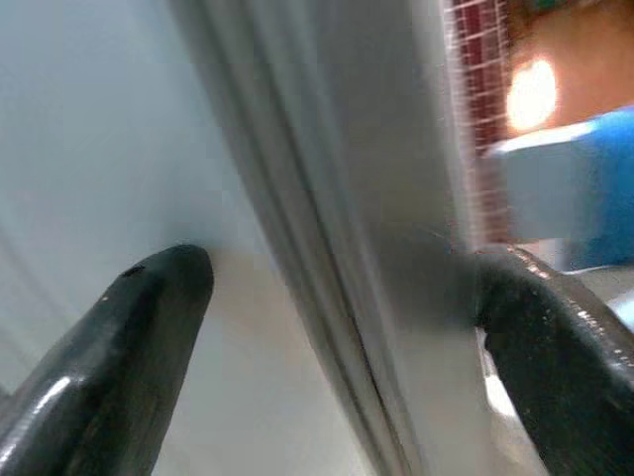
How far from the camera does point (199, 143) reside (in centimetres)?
7.3

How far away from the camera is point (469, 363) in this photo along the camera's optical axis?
10.6 cm

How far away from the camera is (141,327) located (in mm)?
67

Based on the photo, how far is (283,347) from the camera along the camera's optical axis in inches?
3.71

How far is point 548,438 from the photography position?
0.068 meters

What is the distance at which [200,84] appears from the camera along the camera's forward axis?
6.5 centimetres

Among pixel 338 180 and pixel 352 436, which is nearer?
pixel 338 180

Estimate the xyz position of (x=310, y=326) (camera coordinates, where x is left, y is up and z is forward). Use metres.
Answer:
(0.001, -0.020, 0.085)

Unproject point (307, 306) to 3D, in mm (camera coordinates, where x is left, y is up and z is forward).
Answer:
(2, -15, 83)

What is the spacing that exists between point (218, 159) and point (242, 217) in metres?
0.012

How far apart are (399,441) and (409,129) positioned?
0.265 ft

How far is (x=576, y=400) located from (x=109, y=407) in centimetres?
6.9

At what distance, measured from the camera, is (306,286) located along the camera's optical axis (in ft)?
0.267

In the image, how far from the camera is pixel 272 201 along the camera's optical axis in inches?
2.88

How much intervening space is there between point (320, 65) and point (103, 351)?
5.5 cm

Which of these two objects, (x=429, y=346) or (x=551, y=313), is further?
(x=429, y=346)

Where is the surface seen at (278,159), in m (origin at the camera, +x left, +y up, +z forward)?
(0.007, 0.013, 0.070)

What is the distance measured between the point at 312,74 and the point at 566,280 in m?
0.086

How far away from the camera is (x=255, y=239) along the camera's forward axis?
0.258 ft

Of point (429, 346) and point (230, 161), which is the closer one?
point (230, 161)

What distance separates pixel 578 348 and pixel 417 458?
0.065 meters
